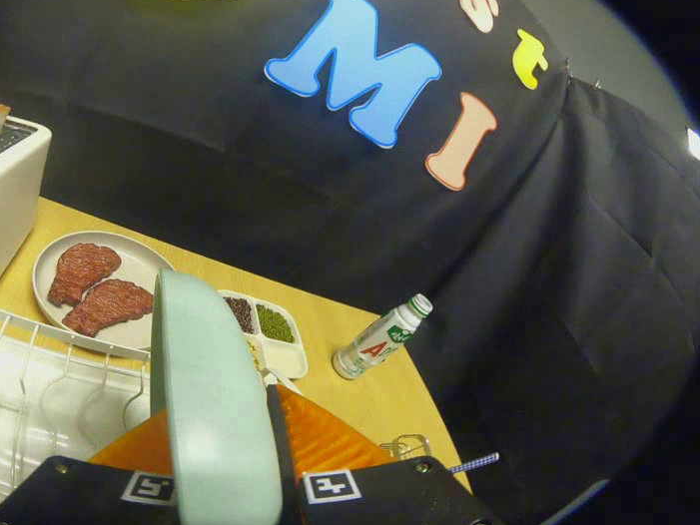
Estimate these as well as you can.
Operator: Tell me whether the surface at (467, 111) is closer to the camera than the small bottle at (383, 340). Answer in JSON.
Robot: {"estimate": false}
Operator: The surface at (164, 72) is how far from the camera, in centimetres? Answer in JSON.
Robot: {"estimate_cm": 37.3}
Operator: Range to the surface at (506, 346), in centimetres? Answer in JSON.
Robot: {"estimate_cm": 91.2}
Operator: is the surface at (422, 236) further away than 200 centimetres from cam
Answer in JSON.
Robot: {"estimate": false}
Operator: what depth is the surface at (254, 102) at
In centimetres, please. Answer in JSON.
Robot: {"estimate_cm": 49.0}
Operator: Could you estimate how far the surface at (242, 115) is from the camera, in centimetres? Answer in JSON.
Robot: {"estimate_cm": 49.4}
